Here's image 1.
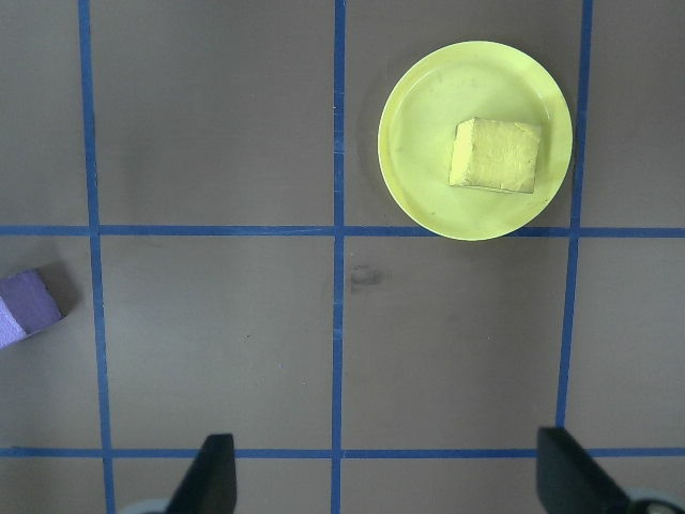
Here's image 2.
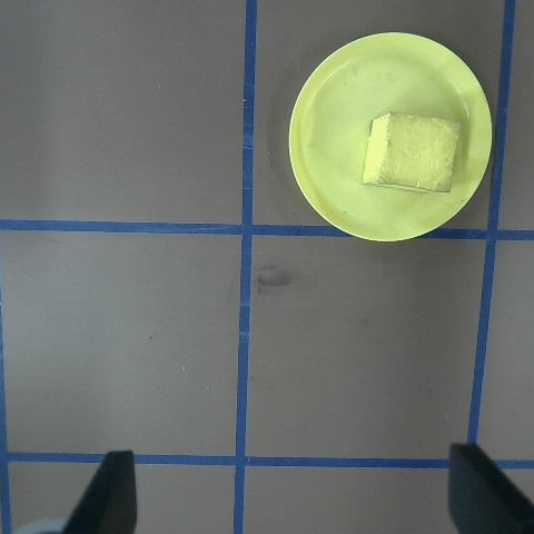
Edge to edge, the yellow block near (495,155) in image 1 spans 8.0 centimetres.
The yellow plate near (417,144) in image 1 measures 18.5 centimetres across.
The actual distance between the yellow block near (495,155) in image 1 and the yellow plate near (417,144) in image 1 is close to 8.4 centimetres.
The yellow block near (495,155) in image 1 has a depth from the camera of 42.8 centimetres.
